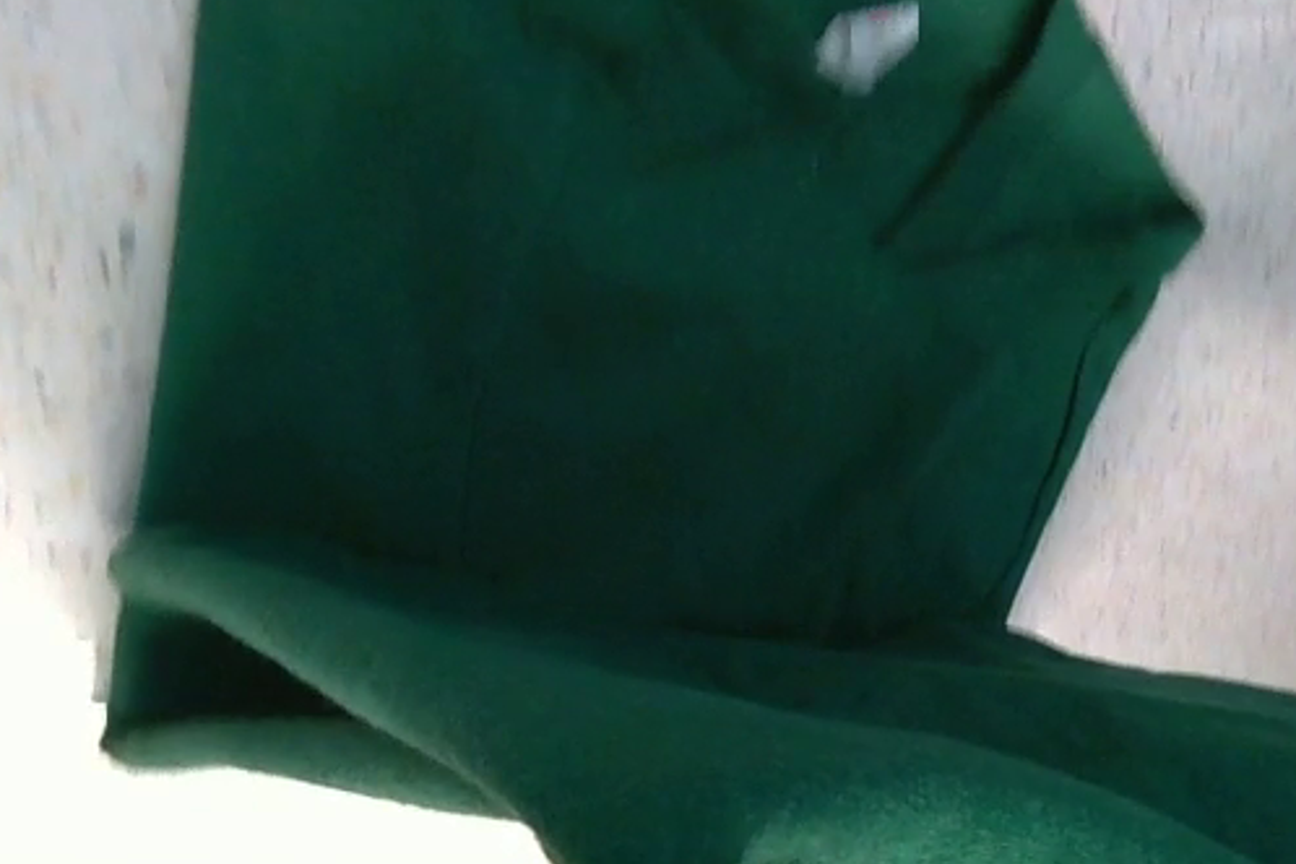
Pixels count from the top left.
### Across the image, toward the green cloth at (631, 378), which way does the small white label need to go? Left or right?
left

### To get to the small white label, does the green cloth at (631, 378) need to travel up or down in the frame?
up

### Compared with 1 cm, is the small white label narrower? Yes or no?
no

